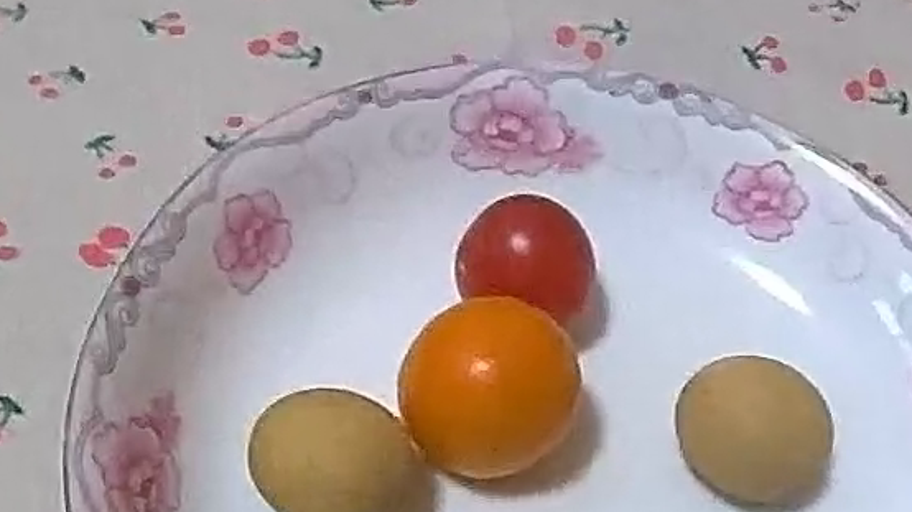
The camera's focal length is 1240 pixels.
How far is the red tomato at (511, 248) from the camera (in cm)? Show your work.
Actual span ≈ 2.7 cm
Opposite edges: (463, 235), (596, 273)
Apparent span = √((596 − 463)² + (273 − 235)²) = 138 px
Distance from the camera = focal length × actual span ÷ apparent span = 1240 × 2.7 ÷ 138 = 24.3 cm
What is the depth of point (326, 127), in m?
0.250
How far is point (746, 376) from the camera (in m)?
0.225
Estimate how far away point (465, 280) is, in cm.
24.2
